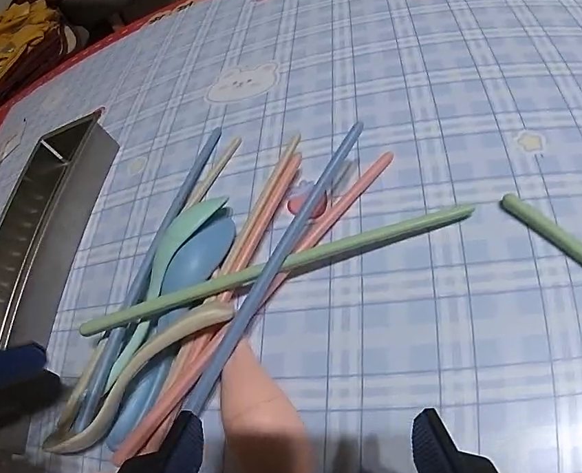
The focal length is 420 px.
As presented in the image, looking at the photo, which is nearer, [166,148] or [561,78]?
[561,78]

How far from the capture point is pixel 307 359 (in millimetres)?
195

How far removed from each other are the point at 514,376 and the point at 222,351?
135mm

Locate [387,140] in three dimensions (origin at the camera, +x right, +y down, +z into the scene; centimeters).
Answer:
(5.7, -5.9, 24.8)

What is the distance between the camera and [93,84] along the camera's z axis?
18.77 inches

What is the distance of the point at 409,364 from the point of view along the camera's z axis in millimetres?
176

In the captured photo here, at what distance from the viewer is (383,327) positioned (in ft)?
0.623

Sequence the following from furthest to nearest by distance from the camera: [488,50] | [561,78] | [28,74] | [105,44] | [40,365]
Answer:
[28,74] → [105,44] → [488,50] → [561,78] → [40,365]

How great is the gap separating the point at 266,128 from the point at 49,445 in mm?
261

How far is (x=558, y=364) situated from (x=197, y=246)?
191mm

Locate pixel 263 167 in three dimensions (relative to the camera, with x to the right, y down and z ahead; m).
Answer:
(-0.018, -0.045, 0.273)

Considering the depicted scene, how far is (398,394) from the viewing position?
0.171 m

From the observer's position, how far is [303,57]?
0.327 meters

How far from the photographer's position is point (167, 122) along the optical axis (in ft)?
1.146

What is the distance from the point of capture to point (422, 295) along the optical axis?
19.1 cm

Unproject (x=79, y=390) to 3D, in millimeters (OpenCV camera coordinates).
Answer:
(-138, 94, 236)

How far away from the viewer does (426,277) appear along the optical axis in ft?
0.640

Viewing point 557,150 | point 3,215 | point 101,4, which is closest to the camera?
point 557,150

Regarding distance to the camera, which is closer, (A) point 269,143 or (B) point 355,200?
(B) point 355,200

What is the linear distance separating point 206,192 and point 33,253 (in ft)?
0.441

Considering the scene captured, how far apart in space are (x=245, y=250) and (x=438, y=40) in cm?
21.7

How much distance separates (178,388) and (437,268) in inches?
5.50

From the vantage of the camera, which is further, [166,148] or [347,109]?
[166,148]
